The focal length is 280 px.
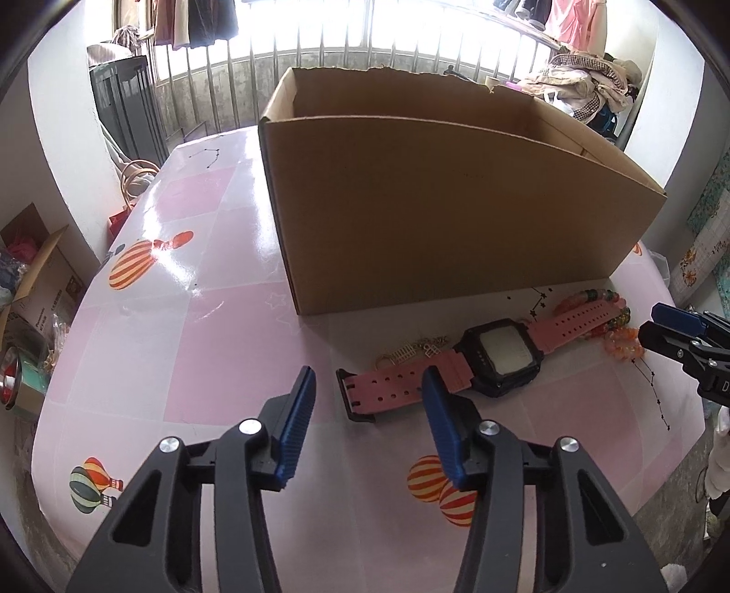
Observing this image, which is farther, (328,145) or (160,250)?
(160,250)

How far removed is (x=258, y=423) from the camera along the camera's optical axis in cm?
7.7

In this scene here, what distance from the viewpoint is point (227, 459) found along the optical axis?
0.202 ft

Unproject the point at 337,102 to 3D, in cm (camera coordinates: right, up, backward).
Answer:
(-2.8, 20.5, -22.6)

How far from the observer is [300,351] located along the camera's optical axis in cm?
15.1

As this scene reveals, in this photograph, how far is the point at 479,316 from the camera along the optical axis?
17.1 cm

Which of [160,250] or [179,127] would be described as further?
[179,127]

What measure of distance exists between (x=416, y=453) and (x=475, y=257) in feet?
0.351

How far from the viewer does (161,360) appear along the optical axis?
140mm

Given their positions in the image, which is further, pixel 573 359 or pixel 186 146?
pixel 186 146

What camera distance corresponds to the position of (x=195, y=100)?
1238mm

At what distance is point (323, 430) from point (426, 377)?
56 mm

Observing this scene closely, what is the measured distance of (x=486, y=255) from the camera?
0.476ft

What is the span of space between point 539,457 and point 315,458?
0.096m

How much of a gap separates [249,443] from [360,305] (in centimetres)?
10.8

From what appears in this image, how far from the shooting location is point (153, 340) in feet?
0.483

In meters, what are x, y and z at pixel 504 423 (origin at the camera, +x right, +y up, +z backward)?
(0.075, -0.062, -0.129)
